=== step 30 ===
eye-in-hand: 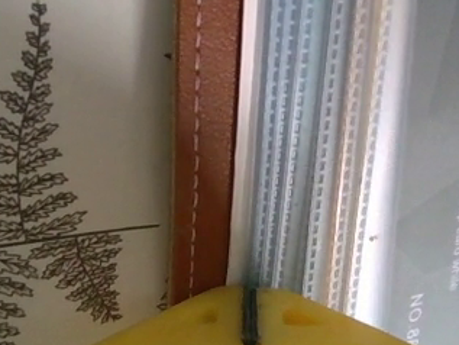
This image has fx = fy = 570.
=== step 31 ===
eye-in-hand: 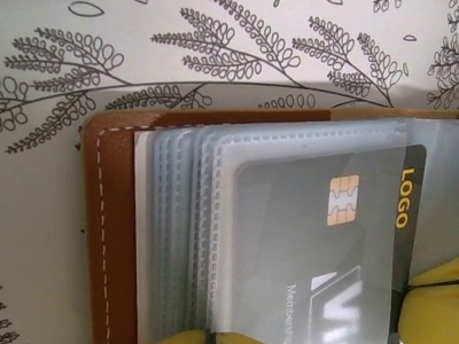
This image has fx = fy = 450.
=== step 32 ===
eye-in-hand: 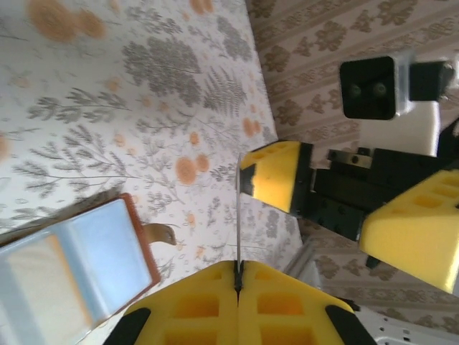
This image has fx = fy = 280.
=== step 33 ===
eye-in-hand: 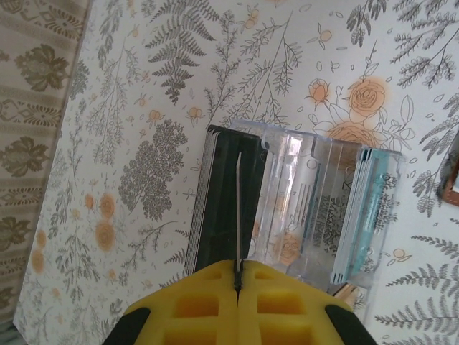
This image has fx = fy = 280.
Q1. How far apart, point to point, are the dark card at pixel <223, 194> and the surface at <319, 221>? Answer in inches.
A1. 4.7 inches.

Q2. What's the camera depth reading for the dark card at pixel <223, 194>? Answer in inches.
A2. 6.4 inches.

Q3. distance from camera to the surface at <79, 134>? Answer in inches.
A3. 15.9 inches.

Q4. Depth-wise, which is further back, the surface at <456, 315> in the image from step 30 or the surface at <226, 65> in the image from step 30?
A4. The surface at <456, 315> in the image from step 30.

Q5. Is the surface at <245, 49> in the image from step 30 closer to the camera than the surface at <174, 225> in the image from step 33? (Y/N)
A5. Y.

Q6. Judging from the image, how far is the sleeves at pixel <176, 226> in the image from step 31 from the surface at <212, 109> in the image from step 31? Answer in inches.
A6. 1.0 inches.

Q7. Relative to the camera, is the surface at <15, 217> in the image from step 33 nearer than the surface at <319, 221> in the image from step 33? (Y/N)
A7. N.

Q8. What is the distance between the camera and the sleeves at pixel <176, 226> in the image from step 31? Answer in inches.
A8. 3.4 inches.

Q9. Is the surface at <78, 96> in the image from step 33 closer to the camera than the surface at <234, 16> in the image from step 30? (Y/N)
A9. N.

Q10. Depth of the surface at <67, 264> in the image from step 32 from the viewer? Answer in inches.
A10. 9.1 inches.

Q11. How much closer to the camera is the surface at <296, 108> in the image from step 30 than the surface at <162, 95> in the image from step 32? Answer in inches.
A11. 11.6 inches.

